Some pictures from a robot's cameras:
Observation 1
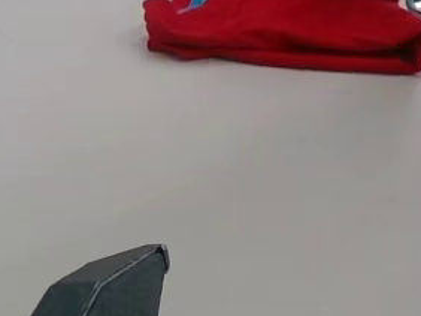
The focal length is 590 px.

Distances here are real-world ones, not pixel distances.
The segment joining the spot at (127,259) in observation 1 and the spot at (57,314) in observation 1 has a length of 2.0cm.
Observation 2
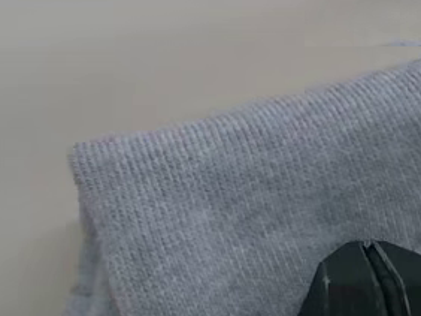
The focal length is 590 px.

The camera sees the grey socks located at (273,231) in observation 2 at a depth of 9.9cm.
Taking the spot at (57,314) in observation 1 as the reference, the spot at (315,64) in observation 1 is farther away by 38.1cm.
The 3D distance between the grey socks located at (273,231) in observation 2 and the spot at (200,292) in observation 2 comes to 1.7cm.
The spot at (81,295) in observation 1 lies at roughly 7.5cm from the camera.
